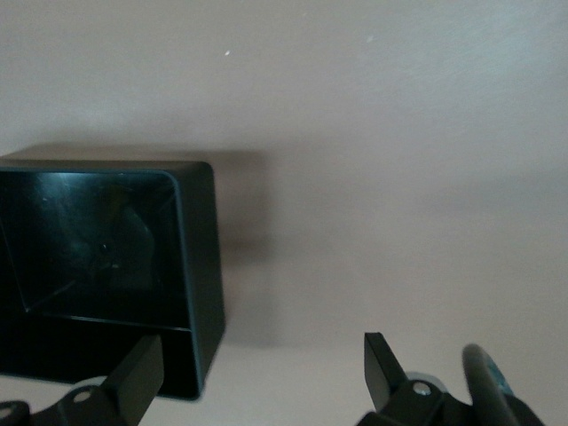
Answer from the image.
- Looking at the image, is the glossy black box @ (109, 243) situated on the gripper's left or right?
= left
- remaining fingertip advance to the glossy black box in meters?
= 0.251
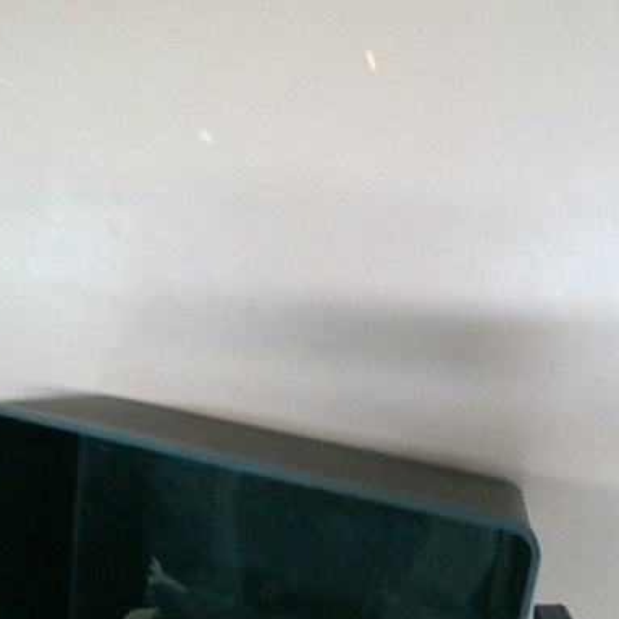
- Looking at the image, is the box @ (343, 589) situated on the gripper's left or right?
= left
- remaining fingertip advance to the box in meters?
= 0.233
